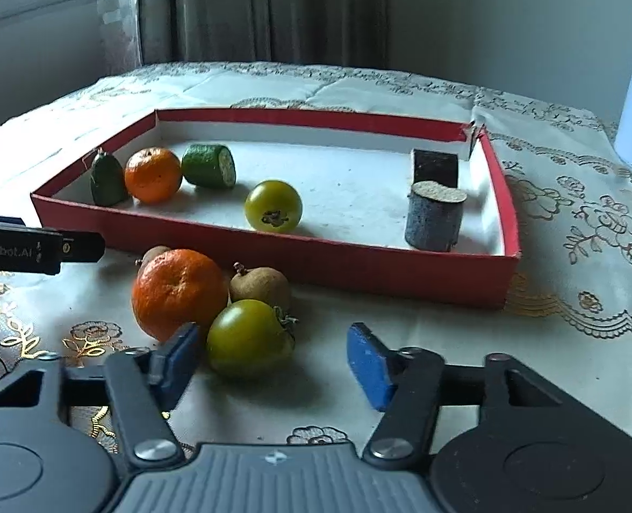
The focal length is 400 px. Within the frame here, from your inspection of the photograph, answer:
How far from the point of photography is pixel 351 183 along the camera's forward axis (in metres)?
0.304

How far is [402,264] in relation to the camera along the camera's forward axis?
7.49 inches

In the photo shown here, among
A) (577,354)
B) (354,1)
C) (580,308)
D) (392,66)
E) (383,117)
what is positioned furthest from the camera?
(392,66)

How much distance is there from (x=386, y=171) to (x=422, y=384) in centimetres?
25.9

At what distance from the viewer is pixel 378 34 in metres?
1.225

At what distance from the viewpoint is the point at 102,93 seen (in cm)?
59.2

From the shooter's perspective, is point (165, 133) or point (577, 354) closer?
point (577, 354)

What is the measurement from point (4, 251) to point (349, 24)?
4.262ft

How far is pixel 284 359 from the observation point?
0.527 ft

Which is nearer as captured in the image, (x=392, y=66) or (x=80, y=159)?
(x=80, y=159)

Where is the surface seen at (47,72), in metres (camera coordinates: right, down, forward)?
(-0.663, -0.460, 0.763)

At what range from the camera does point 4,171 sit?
0.347 metres

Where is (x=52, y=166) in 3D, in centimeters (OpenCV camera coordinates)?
(-27.3, -9.2, 34.7)

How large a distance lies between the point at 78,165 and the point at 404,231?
0.832 feet

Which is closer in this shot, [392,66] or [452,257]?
[452,257]

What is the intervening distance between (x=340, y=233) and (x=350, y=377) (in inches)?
4.24

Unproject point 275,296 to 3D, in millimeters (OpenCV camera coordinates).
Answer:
(-18, 18, 181)

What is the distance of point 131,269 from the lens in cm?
22.0

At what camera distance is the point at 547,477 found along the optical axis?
0.047m

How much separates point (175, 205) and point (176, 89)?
37.8 cm

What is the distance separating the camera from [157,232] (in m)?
0.214

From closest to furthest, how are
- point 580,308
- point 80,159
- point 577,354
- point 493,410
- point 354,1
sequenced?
point 493,410 → point 577,354 → point 580,308 → point 80,159 → point 354,1

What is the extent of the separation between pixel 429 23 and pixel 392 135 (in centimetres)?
102.0
